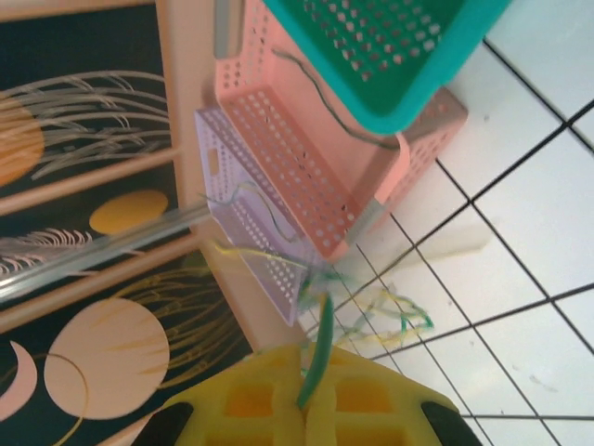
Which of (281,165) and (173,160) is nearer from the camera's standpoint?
(281,165)

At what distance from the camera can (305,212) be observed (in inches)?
17.60

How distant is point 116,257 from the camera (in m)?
0.911

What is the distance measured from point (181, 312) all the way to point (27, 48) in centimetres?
62.0

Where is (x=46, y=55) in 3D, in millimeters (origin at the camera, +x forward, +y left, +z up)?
(463, 318, 218)

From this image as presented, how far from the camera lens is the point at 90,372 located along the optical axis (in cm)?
79.3

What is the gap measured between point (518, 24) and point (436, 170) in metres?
0.132

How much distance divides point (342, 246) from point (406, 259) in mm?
101

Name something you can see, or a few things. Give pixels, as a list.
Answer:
- green cable [319,344]

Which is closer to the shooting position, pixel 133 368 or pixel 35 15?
pixel 35 15

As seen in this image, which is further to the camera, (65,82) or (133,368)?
(133,368)

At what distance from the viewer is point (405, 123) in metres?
0.213

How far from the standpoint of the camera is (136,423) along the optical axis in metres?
0.772

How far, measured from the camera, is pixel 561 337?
0.299 m

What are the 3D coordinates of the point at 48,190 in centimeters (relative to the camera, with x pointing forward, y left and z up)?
(66.2, 45.2, 6.6)

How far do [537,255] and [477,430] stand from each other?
274 millimetres

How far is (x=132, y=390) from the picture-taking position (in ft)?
2.613

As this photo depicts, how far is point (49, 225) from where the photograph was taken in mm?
743
